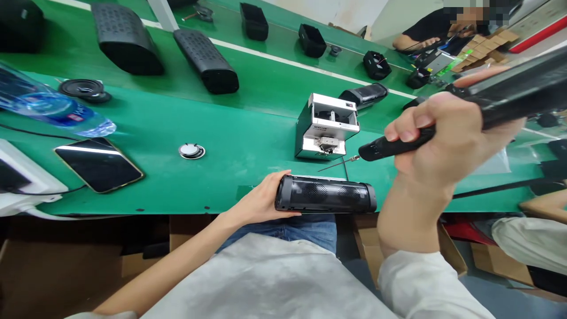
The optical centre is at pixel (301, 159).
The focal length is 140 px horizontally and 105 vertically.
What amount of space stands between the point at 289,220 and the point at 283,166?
0.259m

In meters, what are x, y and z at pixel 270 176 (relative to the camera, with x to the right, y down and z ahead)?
(-0.069, 0.051, 0.306)

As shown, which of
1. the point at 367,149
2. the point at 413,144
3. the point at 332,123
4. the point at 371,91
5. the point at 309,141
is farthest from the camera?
the point at 371,91

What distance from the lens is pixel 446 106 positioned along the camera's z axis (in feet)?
0.345

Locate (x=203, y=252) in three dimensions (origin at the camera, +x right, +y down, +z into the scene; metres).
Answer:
(-0.181, 0.225, 0.253)

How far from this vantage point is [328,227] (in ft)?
1.641

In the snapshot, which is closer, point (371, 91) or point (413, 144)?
point (413, 144)

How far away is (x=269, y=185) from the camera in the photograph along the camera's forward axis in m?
0.292

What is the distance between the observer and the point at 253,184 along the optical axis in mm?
352

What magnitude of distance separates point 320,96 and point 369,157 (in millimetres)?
258

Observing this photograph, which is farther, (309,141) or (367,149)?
(309,141)

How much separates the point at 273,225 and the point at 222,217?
227 millimetres

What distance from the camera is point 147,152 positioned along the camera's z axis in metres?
0.331

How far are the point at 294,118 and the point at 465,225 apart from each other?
1.717 metres

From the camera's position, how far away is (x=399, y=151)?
0.164 m

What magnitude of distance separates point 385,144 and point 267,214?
0.880 feet

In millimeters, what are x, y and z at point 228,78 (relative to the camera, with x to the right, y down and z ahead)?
(-212, -309, 400)

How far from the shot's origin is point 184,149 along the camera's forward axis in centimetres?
32.4

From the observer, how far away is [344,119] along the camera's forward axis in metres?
0.398

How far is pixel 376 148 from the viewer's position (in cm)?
17.9

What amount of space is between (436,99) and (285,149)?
0.352 metres

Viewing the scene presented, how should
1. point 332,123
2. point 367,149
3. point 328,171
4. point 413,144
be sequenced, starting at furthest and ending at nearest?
point 328,171 → point 332,123 → point 367,149 → point 413,144
